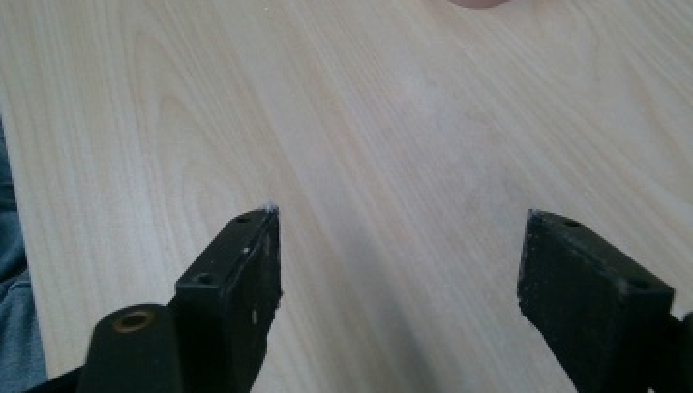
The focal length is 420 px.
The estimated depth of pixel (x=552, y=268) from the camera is 0.083 meters.
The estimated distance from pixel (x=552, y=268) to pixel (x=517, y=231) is 0.077 meters.
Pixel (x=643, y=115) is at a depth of 0.170 meters.
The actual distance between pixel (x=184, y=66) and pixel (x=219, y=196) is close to 0.069 meters.
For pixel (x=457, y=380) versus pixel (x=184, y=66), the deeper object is pixel (x=184, y=66).
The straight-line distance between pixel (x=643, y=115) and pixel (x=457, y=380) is 0.132 meters.
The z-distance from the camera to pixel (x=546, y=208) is 0.159 meters.
